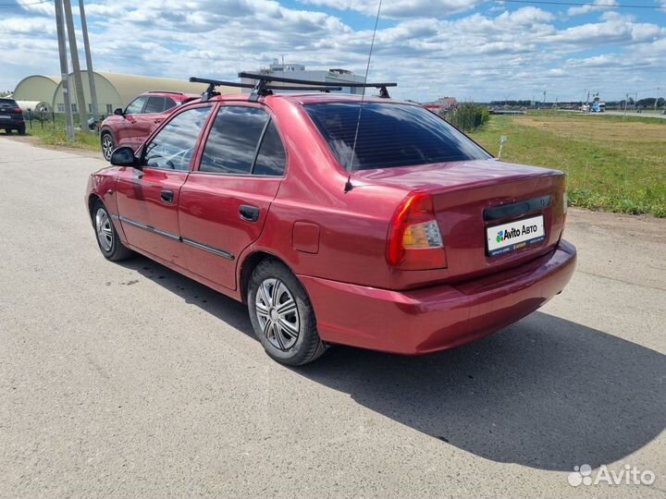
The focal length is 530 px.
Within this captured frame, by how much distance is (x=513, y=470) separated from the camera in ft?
7.97

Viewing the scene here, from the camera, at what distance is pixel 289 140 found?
325 cm

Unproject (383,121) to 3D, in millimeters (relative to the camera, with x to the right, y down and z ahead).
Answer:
(339, -862, 3561)

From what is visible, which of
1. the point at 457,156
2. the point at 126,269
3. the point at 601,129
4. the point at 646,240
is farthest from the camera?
the point at 601,129

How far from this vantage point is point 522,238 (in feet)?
9.95

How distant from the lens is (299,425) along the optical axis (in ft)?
9.13

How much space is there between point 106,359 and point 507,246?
261cm

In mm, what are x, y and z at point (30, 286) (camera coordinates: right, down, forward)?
(-2749, 340, 4801)

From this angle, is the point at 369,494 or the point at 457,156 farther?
the point at 457,156

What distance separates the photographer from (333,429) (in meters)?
2.75

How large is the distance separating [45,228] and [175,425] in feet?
17.3

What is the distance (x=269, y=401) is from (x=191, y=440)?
19.8 inches

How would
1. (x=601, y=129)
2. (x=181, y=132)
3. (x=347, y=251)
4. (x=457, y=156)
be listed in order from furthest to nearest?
(x=601, y=129) → (x=181, y=132) → (x=457, y=156) → (x=347, y=251)

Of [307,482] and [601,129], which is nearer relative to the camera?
[307,482]

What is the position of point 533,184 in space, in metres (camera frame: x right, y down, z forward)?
(1.16, -0.38, 3.06)

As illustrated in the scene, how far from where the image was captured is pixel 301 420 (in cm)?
282

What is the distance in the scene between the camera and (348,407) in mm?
2951

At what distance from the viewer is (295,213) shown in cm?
302

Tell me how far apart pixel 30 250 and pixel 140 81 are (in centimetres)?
4888

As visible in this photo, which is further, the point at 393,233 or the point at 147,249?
the point at 147,249

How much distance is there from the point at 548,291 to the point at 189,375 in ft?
7.41

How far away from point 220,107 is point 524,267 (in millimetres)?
2452

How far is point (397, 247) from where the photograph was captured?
8.48ft
